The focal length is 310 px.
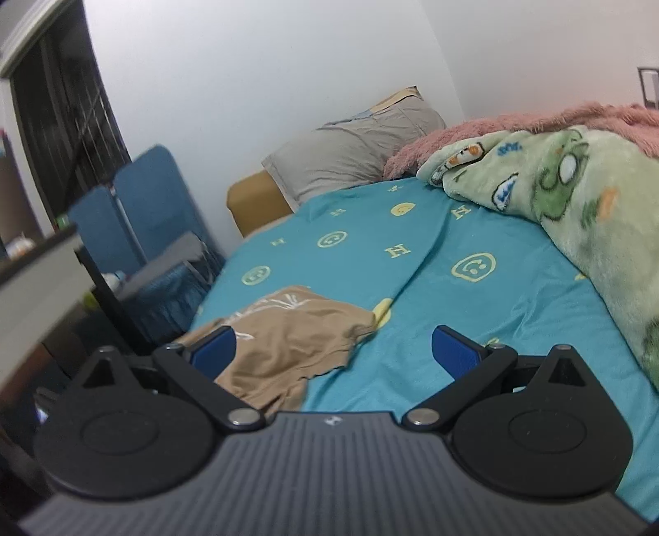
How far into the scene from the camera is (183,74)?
107.1 cm

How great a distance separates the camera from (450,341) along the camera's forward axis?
11.5 cm

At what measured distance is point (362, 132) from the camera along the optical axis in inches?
41.14

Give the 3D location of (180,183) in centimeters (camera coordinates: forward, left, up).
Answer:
(125.6, 71.0, 33.4)

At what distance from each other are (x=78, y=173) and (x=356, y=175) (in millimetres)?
1579

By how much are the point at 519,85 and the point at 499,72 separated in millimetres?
104

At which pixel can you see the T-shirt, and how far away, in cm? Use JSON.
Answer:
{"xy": [288, 342], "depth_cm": 38.4}

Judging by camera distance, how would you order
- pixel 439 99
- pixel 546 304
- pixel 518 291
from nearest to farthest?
pixel 546 304 → pixel 518 291 → pixel 439 99

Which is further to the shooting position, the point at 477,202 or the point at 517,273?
the point at 477,202

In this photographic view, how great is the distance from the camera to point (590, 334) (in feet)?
0.791

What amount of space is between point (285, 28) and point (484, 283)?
4.109 feet

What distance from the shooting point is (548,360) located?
0.231 ft

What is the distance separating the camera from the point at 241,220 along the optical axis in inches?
46.92

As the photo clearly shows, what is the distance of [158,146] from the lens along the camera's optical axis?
117.7cm

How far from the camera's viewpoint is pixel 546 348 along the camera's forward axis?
0.267m

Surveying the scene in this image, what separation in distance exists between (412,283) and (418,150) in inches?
22.31

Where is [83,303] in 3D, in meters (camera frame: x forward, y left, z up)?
(0.987, 1.093, -0.205)

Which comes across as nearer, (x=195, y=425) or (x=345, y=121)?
(x=195, y=425)
